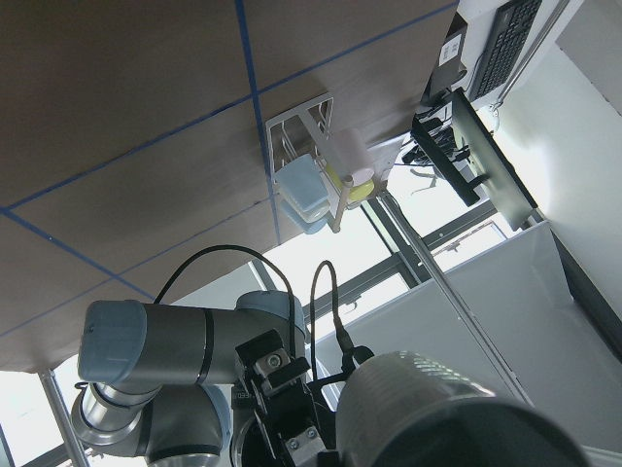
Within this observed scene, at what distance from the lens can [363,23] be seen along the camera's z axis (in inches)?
27.16

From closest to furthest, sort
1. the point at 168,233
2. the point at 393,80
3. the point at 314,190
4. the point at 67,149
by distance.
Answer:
the point at 67,149, the point at 314,190, the point at 393,80, the point at 168,233

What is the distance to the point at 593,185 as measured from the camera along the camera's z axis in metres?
2.334

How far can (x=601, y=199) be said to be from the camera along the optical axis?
2.337m

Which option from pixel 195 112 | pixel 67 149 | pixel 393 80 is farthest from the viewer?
pixel 393 80

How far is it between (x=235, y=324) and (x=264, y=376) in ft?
0.676

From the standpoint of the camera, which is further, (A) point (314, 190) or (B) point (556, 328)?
(B) point (556, 328)

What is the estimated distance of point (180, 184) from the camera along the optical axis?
31.86 inches

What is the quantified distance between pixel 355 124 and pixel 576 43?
1663mm

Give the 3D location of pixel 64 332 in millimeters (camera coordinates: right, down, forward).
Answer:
(-614, 239, 1123)

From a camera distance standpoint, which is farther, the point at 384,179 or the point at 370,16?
the point at 384,179

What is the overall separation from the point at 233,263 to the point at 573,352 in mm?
2323

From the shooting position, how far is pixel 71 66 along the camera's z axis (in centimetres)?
48.5

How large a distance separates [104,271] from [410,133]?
0.883m

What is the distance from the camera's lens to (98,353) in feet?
1.251

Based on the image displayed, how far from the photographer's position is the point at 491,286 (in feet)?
9.097

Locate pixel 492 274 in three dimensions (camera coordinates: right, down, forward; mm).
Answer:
(1116, 240, 2791)

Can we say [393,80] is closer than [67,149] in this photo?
No

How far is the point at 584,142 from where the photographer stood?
224.3cm

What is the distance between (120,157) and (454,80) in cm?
85.9

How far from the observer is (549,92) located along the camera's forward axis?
2284 millimetres

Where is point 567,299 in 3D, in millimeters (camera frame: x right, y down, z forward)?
(1566, 387, 2766)
